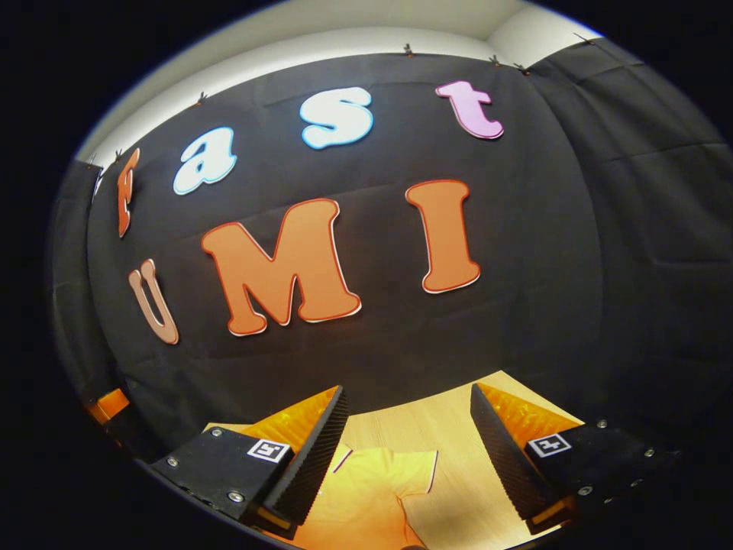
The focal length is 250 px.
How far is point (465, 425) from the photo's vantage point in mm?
459

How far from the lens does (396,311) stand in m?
0.596

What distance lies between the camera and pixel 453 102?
536 mm

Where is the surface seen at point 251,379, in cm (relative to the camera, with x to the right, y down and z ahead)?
(-35.0, 33.8, 60.6)

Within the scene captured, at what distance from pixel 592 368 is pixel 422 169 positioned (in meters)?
0.987

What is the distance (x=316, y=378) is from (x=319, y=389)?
44 millimetres

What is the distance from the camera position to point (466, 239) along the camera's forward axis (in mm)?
582

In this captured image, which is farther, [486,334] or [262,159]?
[486,334]

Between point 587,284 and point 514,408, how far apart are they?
873 mm

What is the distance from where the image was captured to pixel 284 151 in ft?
1.779

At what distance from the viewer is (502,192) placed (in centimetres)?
57.6

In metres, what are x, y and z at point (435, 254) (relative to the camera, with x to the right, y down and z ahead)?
(0.169, -0.057, 0.581)

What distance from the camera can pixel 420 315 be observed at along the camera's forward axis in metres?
0.602

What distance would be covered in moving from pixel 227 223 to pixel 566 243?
1.000 m

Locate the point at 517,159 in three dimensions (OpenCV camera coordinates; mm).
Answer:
(444, -412, 566)

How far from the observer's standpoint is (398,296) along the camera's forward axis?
591 millimetres

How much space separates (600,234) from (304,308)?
0.982 m

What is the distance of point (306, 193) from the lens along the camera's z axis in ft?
1.815

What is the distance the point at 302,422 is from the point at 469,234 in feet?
1.985
